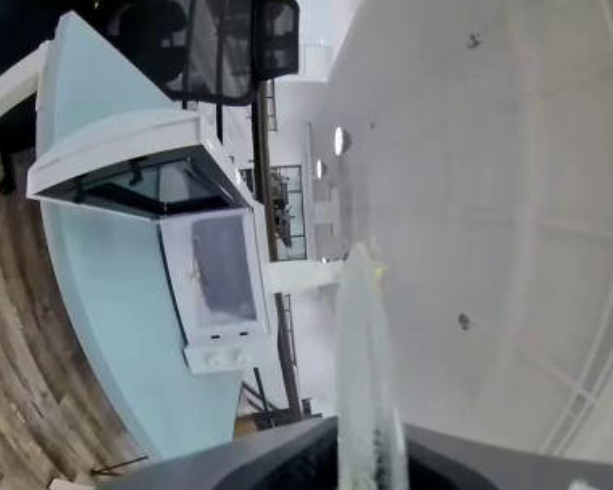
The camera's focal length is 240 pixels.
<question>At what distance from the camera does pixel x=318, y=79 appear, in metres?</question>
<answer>Pixel x=318, y=79 has a depth from the camera of 5.35 m.</answer>
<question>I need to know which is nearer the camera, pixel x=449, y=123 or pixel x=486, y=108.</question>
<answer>In this photo, of pixel x=449, y=123 and pixel x=486, y=108, the one closer to the camera is pixel x=486, y=108.</answer>
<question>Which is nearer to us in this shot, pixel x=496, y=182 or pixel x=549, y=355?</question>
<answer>Of pixel x=496, y=182 and pixel x=549, y=355, the shallower in depth is pixel x=549, y=355.</answer>
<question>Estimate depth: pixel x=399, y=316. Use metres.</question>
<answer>Relative to the camera, pixel x=399, y=316 sits at a depth of 4.56 m.</answer>
